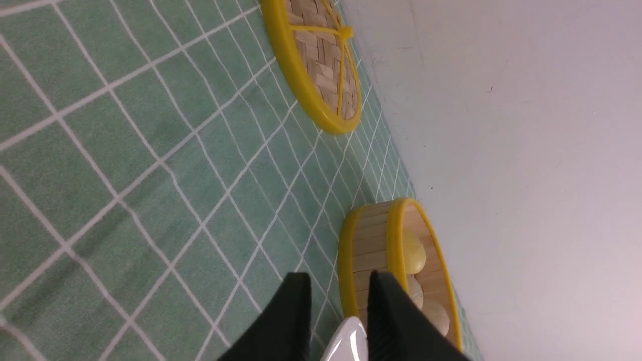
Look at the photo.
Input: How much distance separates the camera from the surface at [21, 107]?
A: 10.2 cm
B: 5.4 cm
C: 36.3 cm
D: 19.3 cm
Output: D
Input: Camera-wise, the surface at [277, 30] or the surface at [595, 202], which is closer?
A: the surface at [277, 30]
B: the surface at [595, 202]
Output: A
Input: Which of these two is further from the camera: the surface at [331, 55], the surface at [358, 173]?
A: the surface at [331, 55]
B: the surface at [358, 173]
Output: B
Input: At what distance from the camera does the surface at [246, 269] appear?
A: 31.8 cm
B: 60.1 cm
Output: A
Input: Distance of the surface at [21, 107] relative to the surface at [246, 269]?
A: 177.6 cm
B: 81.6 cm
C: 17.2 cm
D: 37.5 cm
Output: C
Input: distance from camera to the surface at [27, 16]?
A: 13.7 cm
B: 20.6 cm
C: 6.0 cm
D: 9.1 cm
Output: B
